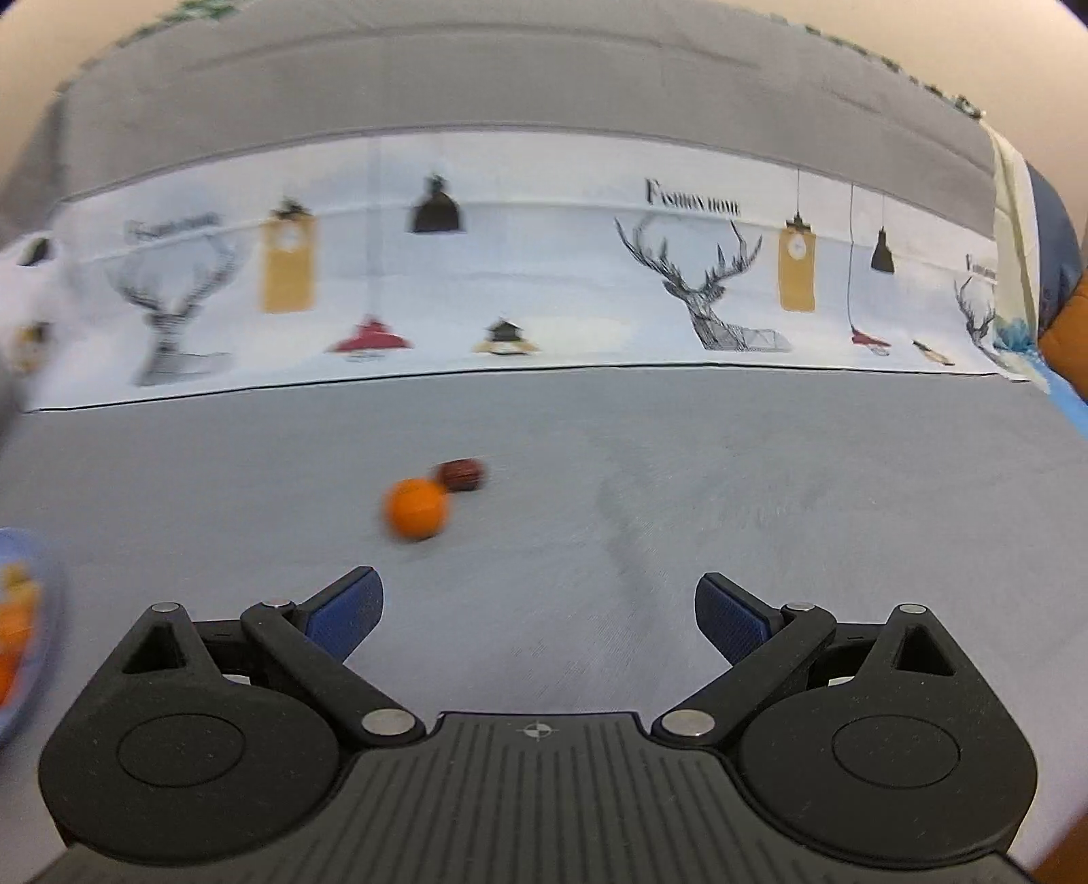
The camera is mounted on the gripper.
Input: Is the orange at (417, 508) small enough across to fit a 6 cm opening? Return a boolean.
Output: True
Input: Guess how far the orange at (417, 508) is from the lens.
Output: 28.5 cm.
